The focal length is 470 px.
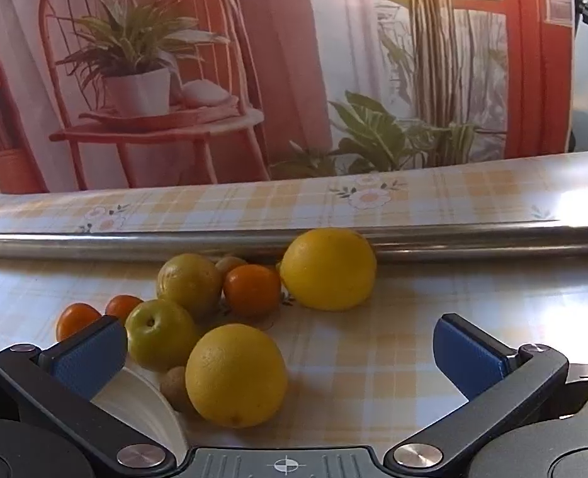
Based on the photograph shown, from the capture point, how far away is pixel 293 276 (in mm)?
302

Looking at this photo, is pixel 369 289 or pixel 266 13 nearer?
pixel 369 289

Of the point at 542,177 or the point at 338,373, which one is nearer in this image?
the point at 338,373

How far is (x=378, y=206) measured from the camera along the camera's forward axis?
0.413 m

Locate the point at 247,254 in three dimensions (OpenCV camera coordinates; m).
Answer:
(-0.035, 0.012, 0.355)

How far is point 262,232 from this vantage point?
0.355 meters

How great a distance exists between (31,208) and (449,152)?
1.999 feet

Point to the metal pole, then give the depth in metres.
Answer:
[429,244], 0.324 metres

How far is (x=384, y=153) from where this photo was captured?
0.741 meters

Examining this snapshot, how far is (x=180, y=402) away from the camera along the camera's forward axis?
25.5cm

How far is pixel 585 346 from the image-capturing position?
24.5 centimetres

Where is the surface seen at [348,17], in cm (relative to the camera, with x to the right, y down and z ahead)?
(8.0, -31.7, 62.3)

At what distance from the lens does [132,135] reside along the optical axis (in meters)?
0.831

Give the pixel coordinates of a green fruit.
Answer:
(161, 335)

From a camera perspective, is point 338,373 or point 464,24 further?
point 464,24

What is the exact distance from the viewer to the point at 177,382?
0.845 ft

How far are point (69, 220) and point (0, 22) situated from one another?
1.871ft

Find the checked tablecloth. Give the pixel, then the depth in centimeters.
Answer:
[586, 335], 25.1 centimeters

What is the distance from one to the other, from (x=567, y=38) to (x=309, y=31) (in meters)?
0.386

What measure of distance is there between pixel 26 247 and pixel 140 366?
217 mm
